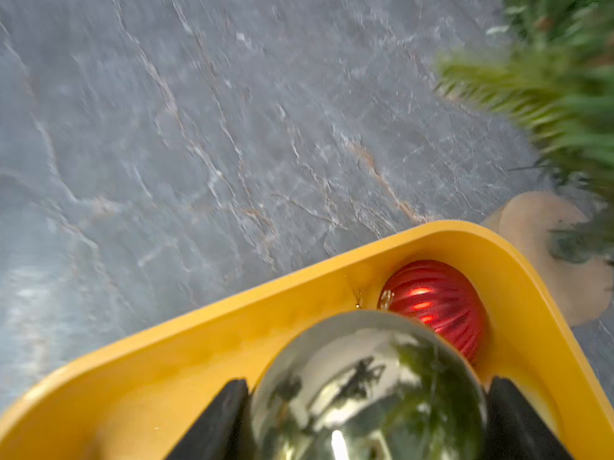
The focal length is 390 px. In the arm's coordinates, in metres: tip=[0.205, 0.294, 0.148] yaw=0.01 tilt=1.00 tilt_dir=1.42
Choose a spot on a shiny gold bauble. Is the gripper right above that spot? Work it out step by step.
Shiny gold bauble: at (369, 424)
Where the gripper would land: (365, 406)
Gap right in the picture ≈ -0.007 m
Gap up in the picture ≈ -0.003 m
Picture right, in the arm's axes = (cos(yaw), sin(yaw)) = (cos(0.01), sin(0.01)) = (1.000, 0.010)
Picture up, in the arm's axes = (-sin(yaw), cos(yaw)) = (-0.010, 1.000)
Move = gap right × picture right + gap up × picture up = -0.007 × (1.000, 0.010) + (-0.003) × (-0.010, 1.000) = (-0.007, -0.003) m
New position = tip + move = (0.205, 0.294) + (-0.007, -0.003) = (0.198, 0.291) m
Distance to move = √((-0.007)² + (-0.003)²) = 0.008 m
Lined up (within 0.02 m)? 0.008 < 0.02, so yes
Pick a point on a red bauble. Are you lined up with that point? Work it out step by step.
Red bauble: at (436, 306)
Where the gripper would land: (365, 406)
Gap right in the picture ≈ 0.056 m
Gap up in the picture ≈ 0.044 m
Picture right, in the arm's axes = (cos(yaw), sin(yaw)) = (cos(0.01), sin(0.01)) = (1.000, 0.010)
Picture up, in the arm's axes = (-sin(yaw), cos(yaw)) = (-0.010, 1.000)
Move = gap right × picture right + gap up × picture up = 0.056 × (1.000, 0.010) + 0.044 × (-0.010, 1.000) = (0.056, 0.045) m
New position = tip + move = (0.205, 0.294) + (0.056, 0.045) = (0.261, 0.339) m
Distance to move = √(0.056² + 0.045²) = 0.072 m
Lined up (within 0.02 m)? 0.072 ≥ 0.02, so no
